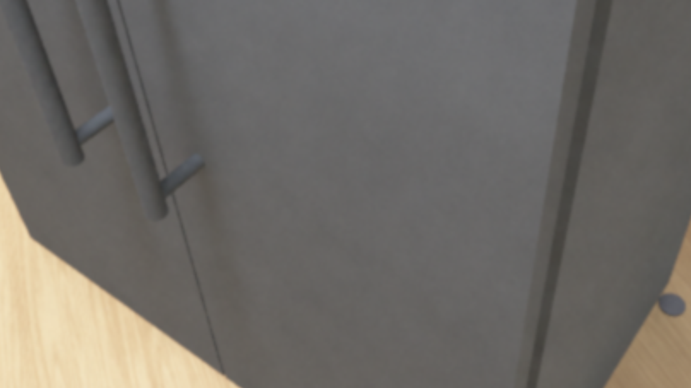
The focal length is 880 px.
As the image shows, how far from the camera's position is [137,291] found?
2.029 ft

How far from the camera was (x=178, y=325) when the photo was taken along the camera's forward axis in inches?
23.93

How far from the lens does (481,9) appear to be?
0.249 meters

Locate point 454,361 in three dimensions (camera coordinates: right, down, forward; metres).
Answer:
(0.048, 0.074, 0.392)

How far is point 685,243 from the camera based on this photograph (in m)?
0.671

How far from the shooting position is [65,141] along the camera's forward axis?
43.2 centimetres

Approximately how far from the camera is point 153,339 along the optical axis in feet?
2.106

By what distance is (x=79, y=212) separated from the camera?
0.593m

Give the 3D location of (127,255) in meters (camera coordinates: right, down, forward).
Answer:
(-0.141, 0.039, 0.585)

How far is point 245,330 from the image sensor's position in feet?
1.750

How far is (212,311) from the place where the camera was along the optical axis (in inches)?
21.61

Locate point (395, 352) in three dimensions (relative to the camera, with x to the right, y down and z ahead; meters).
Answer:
(0.024, 0.076, 0.424)
